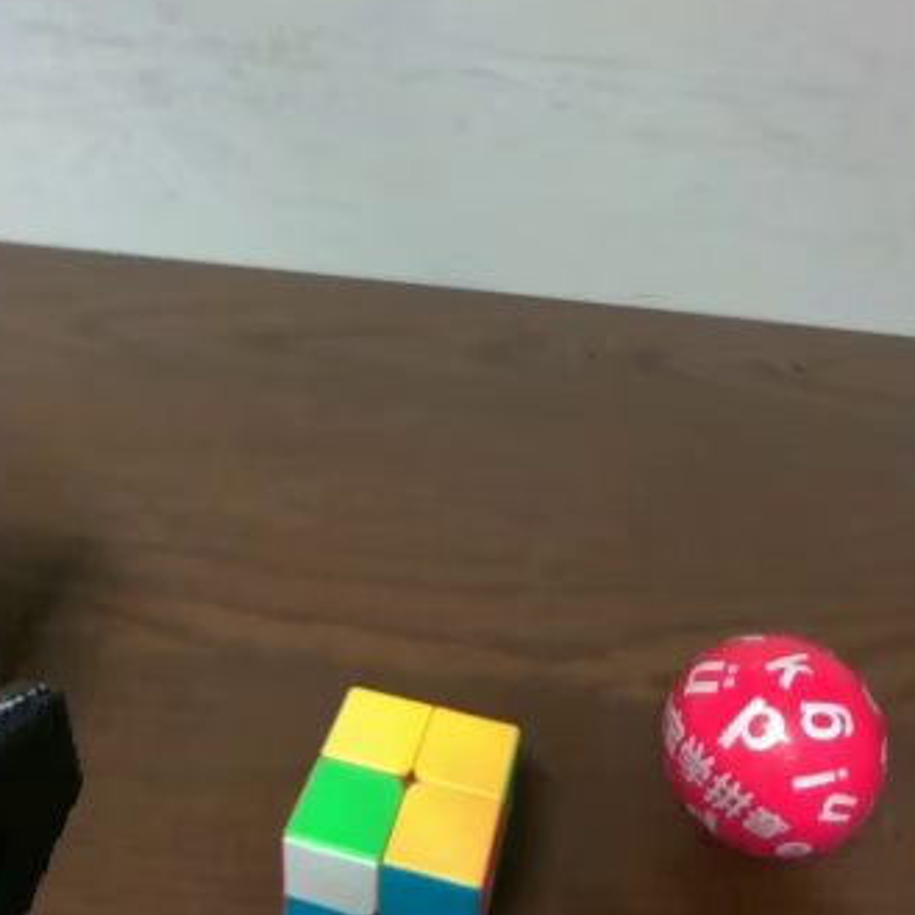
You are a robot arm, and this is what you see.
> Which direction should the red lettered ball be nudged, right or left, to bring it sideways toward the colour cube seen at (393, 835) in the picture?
left
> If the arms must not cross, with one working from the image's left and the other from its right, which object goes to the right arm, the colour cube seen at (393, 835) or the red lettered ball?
the red lettered ball
